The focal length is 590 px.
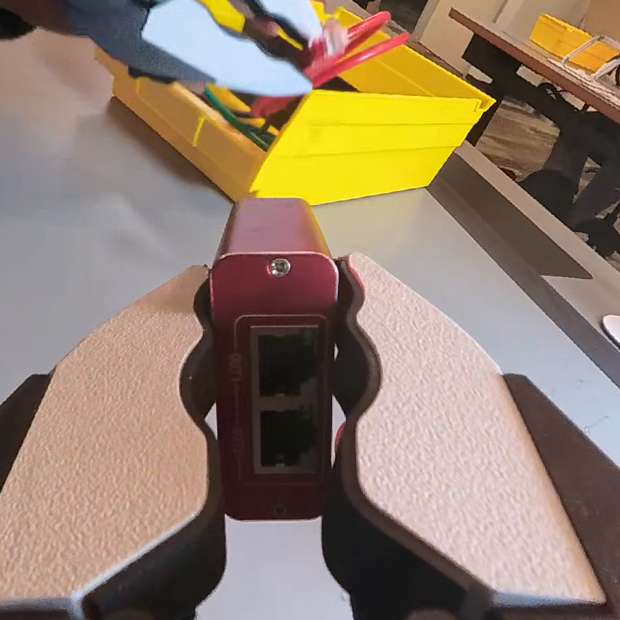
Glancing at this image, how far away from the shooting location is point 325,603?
0.221 meters

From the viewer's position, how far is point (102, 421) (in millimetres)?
84

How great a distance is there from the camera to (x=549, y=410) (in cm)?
8.9

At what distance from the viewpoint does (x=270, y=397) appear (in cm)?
11.3

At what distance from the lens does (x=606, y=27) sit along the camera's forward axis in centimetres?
205.9

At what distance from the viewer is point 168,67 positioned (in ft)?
0.912

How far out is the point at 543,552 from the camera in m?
0.069

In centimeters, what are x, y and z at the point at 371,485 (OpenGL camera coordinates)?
(0.8, -2.3, -7.6)

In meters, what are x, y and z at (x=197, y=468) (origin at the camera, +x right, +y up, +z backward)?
(-0.015, -0.021, -0.077)

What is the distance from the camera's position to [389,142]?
48.2 centimetres

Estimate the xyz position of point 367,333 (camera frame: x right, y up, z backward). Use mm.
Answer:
(10, -4, -103)

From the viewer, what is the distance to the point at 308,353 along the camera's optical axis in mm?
112
